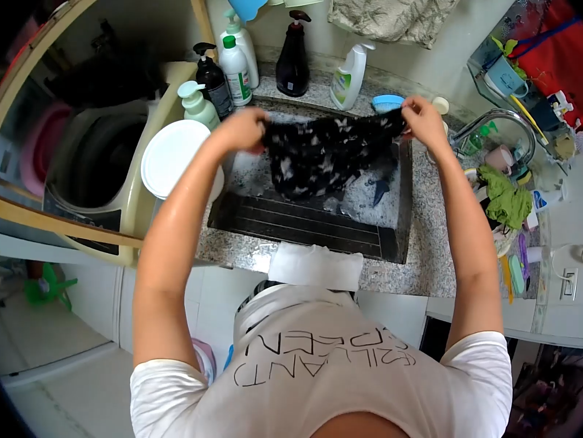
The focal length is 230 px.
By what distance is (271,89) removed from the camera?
589 millimetres

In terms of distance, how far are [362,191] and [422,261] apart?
26.4cm

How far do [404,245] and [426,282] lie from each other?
0.387 feet

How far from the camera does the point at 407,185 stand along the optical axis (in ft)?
1.881

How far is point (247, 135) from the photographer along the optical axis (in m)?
0.281

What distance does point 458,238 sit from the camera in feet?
0.861

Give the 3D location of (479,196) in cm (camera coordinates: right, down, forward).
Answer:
(53.4, -6.7, 47.2)

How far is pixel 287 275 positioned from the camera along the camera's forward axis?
1.580 feet

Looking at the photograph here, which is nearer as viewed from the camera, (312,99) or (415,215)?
(415,215)

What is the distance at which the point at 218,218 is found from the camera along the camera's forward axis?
1.877 ft

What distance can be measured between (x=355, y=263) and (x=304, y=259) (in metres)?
0.118

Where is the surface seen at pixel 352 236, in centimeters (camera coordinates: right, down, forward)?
(15.9, 4.5, 57.5)

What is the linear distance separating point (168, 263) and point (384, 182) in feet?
2.003

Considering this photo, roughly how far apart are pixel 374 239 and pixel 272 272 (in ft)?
0.944

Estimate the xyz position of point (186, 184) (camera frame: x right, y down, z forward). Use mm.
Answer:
(-130, -43, 254)

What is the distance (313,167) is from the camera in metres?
0.470

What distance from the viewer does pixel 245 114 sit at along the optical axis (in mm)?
293

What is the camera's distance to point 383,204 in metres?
0.624

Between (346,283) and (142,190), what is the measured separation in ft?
1.611
